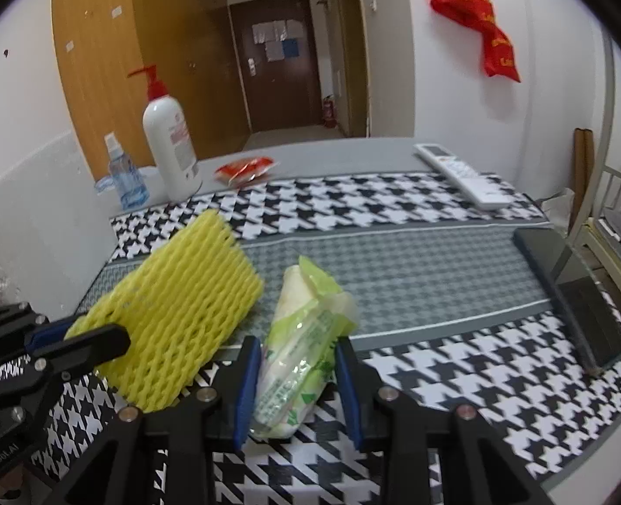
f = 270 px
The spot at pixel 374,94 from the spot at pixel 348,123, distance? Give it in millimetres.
Just about 1066 mm.

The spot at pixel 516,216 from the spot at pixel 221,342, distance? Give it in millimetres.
Just about 329 mm.

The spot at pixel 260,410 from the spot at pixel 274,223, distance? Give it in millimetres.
Just about 193 mm.

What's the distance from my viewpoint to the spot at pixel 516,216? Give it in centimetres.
Approximately 24.5 cm.

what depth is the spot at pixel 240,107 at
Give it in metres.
The depth is 2.951 m.

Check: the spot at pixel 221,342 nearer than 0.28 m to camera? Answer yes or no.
yes

